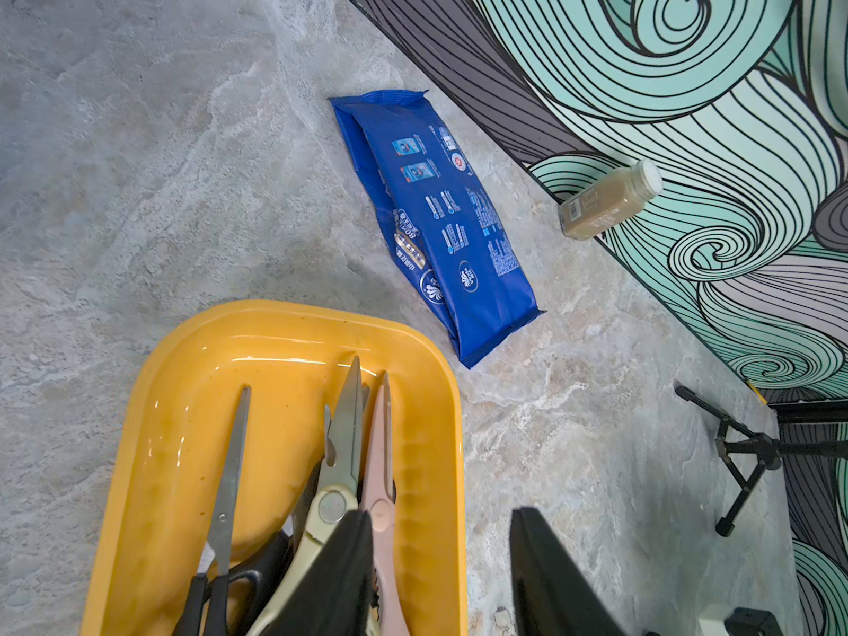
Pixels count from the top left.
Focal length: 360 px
Does the ray from the fingers go within 4.3 cm of the scissors @ column 333, row 502?
a) Yes b) No
b) No
How far should the end effector advance along its axis to be level with the scissors @ column 333, row 502?
a) 8 cm b) 5 cm
a) 8 cm
